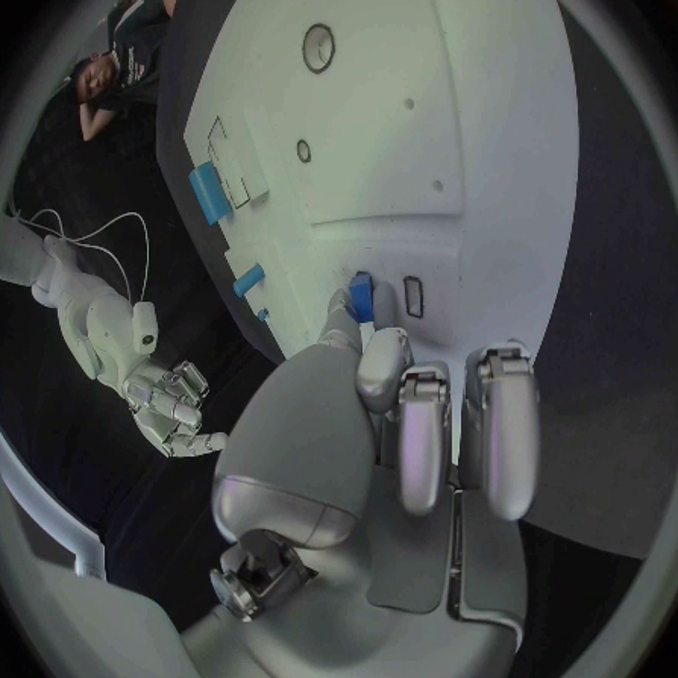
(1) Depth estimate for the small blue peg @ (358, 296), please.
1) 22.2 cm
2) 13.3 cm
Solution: 2
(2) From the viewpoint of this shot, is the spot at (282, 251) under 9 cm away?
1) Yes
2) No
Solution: 2
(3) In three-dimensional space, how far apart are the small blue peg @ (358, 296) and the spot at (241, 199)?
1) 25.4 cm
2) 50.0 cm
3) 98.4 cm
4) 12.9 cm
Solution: 4
